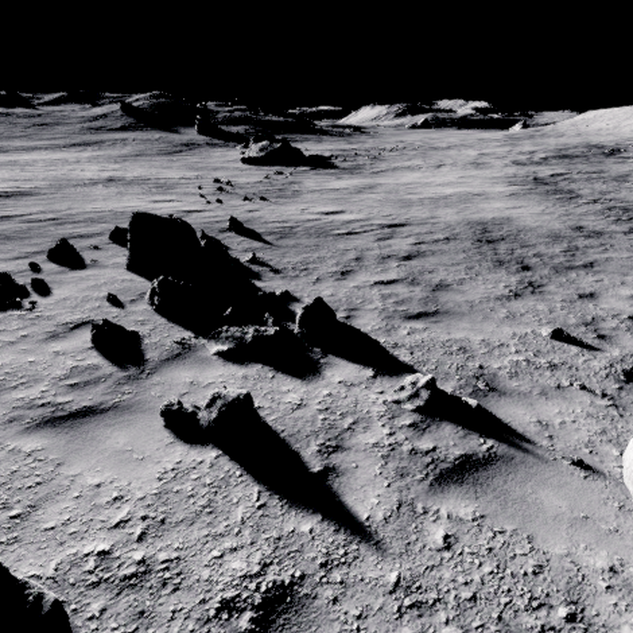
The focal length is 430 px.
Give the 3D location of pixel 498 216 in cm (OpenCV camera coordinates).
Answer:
(699, -386, 1735)

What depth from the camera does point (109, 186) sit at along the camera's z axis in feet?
76.0

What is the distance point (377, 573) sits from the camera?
3.07m

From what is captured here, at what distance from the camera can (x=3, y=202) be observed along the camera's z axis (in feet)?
58.9

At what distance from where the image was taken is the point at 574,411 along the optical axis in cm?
525

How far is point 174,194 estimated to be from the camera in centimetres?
2100

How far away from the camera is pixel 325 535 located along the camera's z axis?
3.34 m

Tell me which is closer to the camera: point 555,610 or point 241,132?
point 555,610

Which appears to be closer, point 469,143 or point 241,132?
point 469,143

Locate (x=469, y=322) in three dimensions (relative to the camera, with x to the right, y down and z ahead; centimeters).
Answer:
(266, 11, 779)

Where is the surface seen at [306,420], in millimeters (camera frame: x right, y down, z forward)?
(-121, 1157, 4739)

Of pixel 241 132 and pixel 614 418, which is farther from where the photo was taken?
pixel 241 132

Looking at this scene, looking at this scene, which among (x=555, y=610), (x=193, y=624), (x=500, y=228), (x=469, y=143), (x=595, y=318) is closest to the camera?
(x=193, y=624)

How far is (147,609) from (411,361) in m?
4.50

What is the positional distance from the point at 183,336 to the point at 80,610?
4.42 meters

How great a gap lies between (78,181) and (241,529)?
27353 mm

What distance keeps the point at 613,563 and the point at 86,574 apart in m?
3.84

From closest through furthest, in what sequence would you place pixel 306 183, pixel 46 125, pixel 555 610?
1. pixel 555 610
2. pixel 306 183
3. pixel 46 125

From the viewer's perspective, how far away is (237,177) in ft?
95.6

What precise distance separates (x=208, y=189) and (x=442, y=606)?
2297 centimetres

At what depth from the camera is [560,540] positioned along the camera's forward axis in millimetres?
3475

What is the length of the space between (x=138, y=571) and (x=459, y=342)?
5518 mm

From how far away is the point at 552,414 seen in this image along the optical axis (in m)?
5.17
